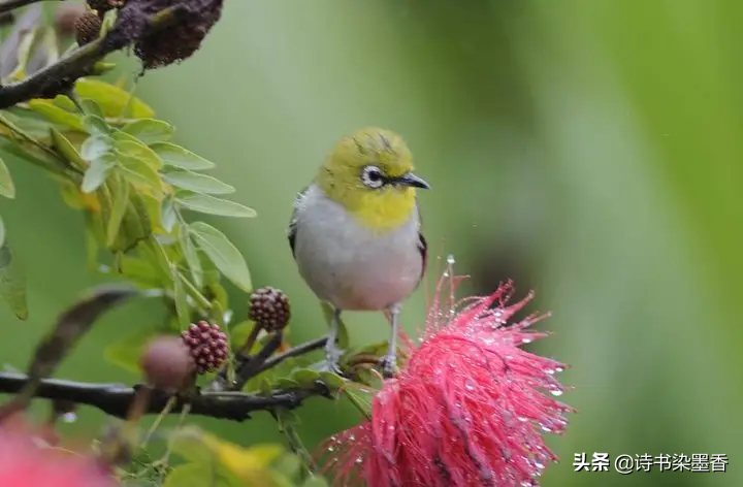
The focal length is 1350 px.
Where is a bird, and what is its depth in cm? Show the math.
Position in the image: (361, 232)
Endpoints: (338, 370), (365, 129)
Size in pixels = √((365 - 338)² + (370 - 129)²) = 243 px
True size ≈ 8.0 cm
Distance = focal length · true size / size in pixels = 1350 · 8.0 / 243 = 44.4 cm
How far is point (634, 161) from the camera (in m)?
0.566
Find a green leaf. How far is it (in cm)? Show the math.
Position in the image: (213, 205)
Endpoints: (175, 197), (255, 214)
Size in pixels = √((255 - 175)² + (214 - 197)²) = 82 px
True size ≈ 2.1 cm
Distance = focal length · true size / size in pixels = 1350 · 2.1 / 82 = 34.6 cm
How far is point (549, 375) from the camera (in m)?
0.389
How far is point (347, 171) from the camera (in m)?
0.445
